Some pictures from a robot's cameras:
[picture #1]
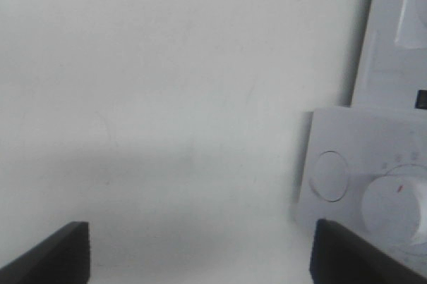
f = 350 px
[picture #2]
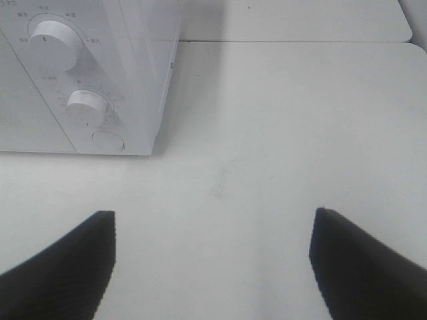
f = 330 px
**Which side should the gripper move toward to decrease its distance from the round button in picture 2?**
left

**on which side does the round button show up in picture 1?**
right

